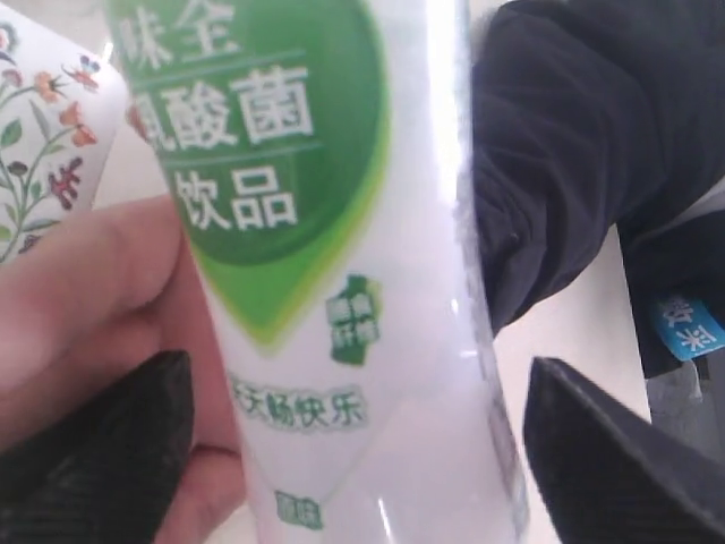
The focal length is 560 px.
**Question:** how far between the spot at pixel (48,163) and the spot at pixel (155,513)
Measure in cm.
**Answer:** 8.5 cm

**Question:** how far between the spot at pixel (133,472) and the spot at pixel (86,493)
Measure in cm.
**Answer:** 1.6 cm

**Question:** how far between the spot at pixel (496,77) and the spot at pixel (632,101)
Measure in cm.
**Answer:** 9.2 cm

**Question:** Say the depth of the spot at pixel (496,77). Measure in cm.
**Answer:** 31.9 cm

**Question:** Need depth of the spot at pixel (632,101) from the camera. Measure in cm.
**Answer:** 34.4 cm

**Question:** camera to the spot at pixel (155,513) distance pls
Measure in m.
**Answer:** 0.101 m

